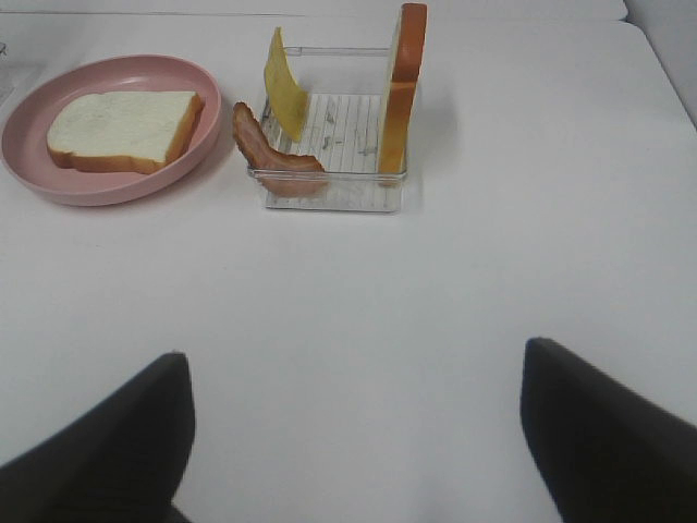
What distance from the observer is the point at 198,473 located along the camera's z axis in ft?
1.11

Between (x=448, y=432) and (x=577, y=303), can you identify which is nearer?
(x=448, y=432)

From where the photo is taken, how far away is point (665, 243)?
1.451ft

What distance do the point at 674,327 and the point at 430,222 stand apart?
194mm

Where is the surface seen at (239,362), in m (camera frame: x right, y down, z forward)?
(-0.078, 0.085, 0.387)

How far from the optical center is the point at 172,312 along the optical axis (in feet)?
1.37

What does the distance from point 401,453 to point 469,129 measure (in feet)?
1.08

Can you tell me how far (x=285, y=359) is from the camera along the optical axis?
387 mm

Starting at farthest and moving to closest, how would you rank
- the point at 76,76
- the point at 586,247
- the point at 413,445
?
the point at 76,76, the point at 586,247, the point at 413,445

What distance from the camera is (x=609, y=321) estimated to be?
39.8cm

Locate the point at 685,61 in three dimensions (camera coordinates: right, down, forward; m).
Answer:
(0.342, -0.183, 0.559)

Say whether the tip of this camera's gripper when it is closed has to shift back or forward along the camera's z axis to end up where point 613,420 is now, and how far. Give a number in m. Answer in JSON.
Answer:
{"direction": "back", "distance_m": 0.035}

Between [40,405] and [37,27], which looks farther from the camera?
[37,27]

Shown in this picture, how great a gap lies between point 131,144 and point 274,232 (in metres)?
0.16

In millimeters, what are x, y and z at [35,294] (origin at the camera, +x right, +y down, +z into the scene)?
(-245, 41, 430)

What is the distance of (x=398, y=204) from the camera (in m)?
0.47

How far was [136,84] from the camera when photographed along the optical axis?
0.59 metres

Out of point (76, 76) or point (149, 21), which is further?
point (149, 21)

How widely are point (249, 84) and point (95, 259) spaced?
0.26 meters

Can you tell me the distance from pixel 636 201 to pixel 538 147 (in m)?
0.10

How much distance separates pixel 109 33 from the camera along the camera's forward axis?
67.7cm

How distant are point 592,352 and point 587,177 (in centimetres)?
18.1

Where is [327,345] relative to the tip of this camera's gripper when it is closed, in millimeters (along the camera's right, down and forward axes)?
(-16, 44, 272)

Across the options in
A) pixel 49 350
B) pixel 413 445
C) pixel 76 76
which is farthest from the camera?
pixel 76 76

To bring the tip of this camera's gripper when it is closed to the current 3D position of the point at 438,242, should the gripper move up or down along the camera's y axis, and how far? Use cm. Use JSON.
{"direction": "up", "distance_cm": 3.1}

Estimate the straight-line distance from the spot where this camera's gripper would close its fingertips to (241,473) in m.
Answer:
0.25

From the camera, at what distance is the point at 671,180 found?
19.21 inches
